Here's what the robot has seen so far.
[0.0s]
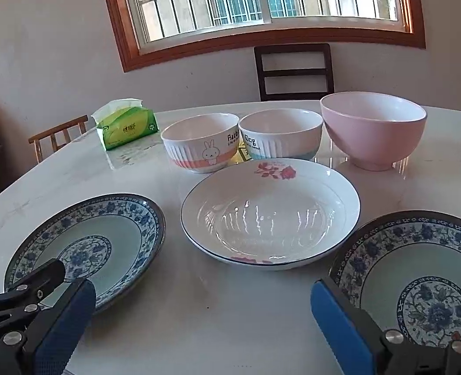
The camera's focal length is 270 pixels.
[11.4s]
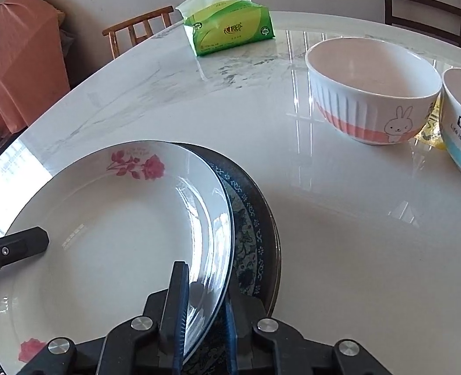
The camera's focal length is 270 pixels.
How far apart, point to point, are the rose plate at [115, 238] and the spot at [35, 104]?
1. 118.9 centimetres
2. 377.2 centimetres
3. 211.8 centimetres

3

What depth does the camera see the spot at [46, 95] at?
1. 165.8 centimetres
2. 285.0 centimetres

1

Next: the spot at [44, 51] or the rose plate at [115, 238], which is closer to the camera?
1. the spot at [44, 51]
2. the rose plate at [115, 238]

2

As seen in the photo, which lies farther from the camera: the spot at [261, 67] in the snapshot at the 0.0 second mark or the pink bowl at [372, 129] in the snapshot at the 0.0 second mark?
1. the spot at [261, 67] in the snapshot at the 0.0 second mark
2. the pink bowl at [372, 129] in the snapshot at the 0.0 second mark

1

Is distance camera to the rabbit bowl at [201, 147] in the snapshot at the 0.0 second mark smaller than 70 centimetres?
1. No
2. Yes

2

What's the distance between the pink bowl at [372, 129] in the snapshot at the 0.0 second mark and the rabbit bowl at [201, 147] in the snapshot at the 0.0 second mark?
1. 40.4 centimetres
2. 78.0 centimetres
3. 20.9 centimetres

3

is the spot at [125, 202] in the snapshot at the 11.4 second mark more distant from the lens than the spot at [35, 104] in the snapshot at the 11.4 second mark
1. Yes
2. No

2

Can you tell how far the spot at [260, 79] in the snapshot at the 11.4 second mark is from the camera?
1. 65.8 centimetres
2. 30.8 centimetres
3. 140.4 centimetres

2

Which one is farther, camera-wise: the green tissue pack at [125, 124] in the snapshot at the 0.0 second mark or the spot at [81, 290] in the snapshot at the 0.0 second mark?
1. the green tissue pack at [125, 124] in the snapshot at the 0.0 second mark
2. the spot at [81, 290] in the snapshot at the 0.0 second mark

1

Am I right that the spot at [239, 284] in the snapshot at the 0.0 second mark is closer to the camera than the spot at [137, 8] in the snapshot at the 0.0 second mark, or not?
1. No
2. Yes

2

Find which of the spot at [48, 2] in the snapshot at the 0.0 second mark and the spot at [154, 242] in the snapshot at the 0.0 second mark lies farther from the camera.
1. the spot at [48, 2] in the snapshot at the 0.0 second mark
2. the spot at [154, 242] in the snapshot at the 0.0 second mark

1

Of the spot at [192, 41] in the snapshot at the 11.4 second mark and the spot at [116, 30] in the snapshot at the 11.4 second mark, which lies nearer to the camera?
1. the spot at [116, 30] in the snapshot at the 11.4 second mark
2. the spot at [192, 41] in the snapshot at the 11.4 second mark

2

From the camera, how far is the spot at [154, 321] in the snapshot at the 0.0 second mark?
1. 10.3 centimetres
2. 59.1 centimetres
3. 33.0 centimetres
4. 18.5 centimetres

4

